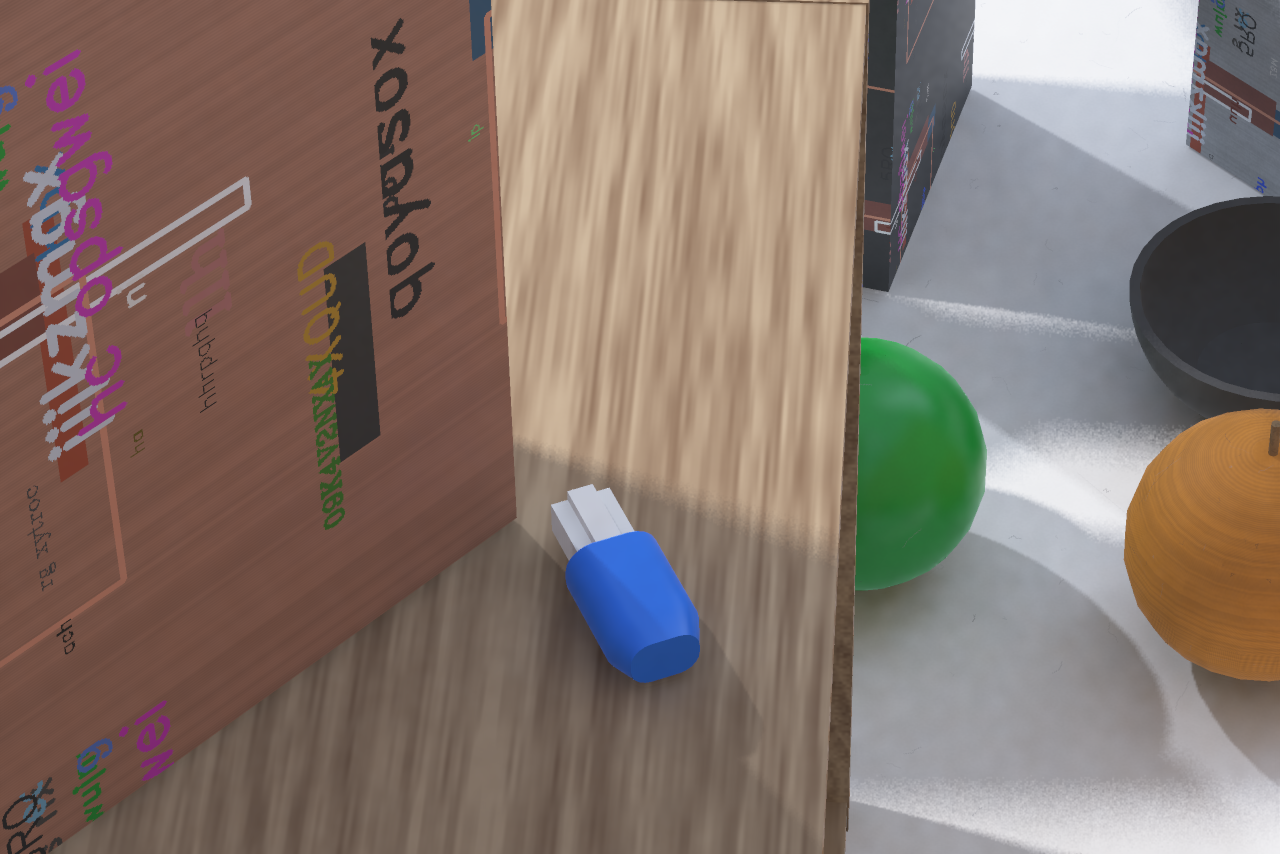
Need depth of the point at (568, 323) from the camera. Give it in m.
0.861
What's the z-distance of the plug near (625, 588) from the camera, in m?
0.790
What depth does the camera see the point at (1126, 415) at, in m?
1.224
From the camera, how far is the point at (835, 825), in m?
1.101
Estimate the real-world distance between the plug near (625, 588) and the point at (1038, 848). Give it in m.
0.345
